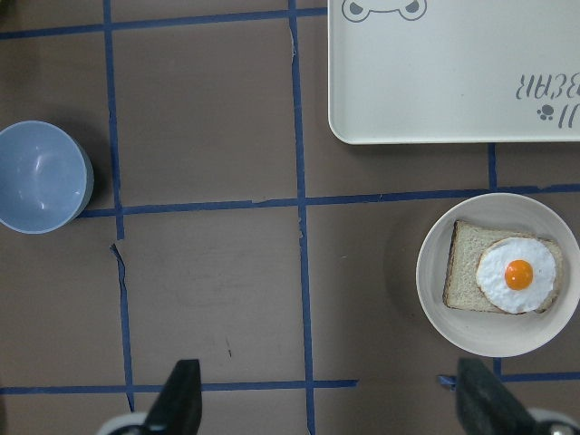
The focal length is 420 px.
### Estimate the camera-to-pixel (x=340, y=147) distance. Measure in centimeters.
53.4

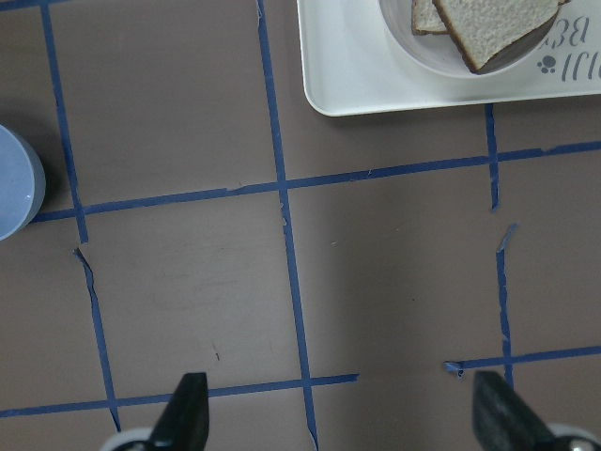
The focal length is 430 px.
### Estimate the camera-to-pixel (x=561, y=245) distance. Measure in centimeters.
49.2

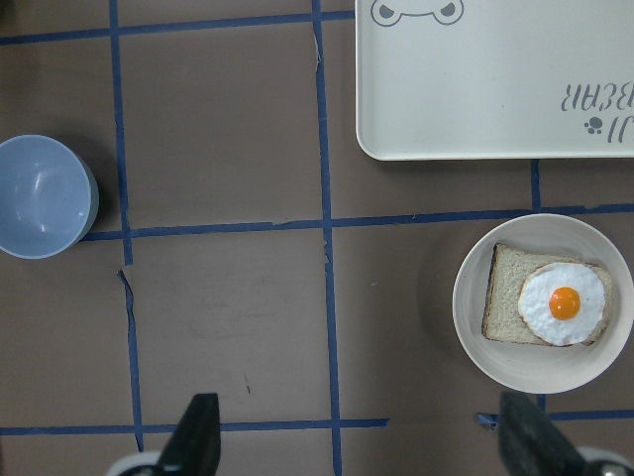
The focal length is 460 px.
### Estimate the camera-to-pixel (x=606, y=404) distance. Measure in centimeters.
53.1

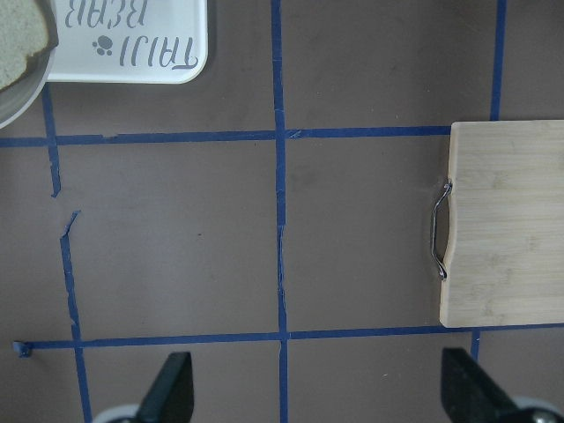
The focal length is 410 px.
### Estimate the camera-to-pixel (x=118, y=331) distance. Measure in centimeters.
48.0

